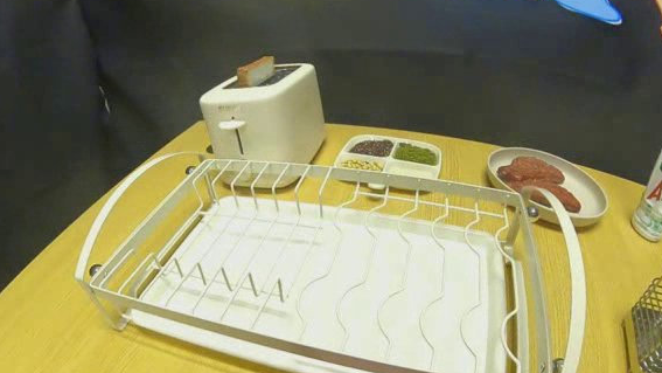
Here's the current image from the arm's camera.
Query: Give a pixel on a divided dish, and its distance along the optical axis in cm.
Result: column 389, row 158, 59.8 cm
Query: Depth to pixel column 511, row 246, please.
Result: Somewhere near 40.0 cm.
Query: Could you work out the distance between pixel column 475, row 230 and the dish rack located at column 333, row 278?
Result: Roughly 19.0 cm.
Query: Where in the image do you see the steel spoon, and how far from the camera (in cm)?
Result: The camera can't see the steel spoon from here.
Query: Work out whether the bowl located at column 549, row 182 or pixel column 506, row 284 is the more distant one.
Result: The bowl located at column 549, row 182 is further.
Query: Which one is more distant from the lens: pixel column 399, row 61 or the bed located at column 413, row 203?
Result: I can't answer that: there isn't a bed in the photo.
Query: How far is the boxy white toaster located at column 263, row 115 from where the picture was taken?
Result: Around 47.7 cm.
